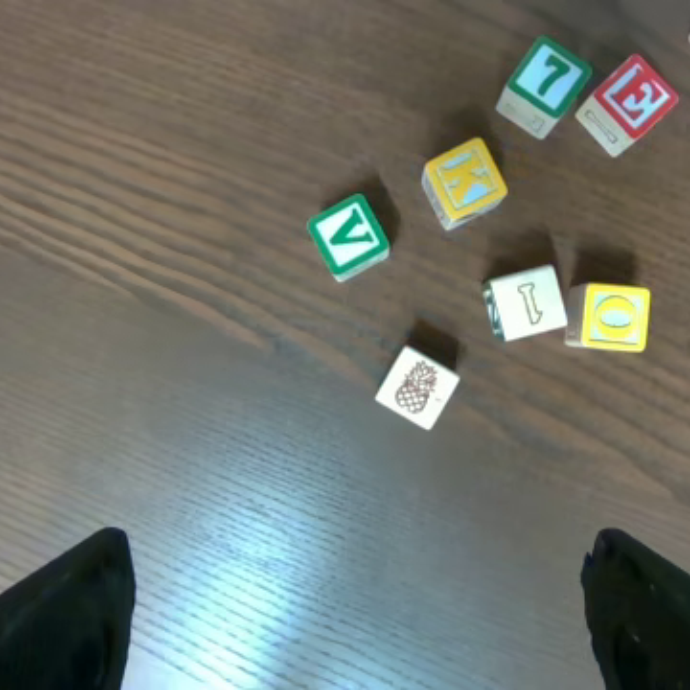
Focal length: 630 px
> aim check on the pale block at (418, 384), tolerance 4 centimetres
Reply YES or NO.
NO.
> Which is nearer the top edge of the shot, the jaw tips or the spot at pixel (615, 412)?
The spot at pixel (615, 412).
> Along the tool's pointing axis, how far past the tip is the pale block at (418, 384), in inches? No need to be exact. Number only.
7
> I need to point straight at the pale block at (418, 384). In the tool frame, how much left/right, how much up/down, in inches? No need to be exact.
1 right and 3 down
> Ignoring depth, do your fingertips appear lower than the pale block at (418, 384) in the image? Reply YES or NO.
YES.
